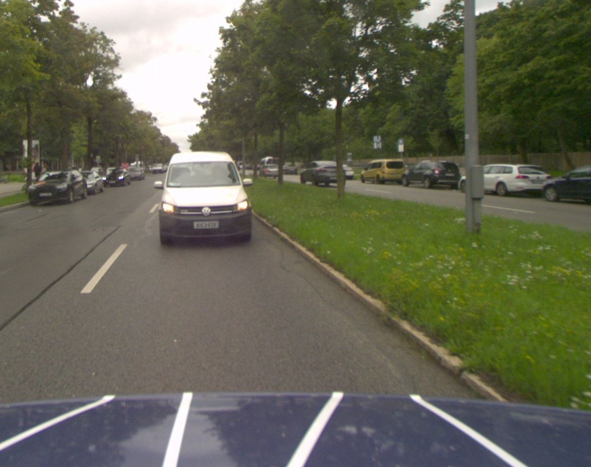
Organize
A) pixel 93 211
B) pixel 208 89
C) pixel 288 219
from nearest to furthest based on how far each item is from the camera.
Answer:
pixel 288 219, pixel 93 211, pixel 208 89

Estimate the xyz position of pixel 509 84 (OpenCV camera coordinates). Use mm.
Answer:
(11425, -8541, 27530)

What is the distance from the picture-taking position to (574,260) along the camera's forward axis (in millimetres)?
7164

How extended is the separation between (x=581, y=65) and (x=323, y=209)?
19.2 metres

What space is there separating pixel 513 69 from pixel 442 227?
21.9 meters

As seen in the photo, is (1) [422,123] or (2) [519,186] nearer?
(2) [519,186]

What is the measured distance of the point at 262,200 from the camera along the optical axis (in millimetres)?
15516

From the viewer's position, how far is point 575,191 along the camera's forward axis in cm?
1869

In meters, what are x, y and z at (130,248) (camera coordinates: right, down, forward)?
(-3.32, 0.33, 8.48)

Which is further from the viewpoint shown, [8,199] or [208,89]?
[208,89]

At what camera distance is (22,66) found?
45.9ft

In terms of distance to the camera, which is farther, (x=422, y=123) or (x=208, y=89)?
(x=422, y=123)

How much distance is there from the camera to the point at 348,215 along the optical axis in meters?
11.5

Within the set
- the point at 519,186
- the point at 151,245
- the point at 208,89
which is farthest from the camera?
the point at 208,89

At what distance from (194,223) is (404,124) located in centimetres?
7524

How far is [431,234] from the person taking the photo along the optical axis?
8294 millimetres

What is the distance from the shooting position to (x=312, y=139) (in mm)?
76696

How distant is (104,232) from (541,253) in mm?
8603

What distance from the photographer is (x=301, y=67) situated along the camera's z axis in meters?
12.5

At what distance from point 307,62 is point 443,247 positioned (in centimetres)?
697

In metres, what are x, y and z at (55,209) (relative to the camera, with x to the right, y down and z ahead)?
(-9.61, -0.84, 16.16)

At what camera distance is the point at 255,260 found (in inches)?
303

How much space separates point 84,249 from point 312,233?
447 cm
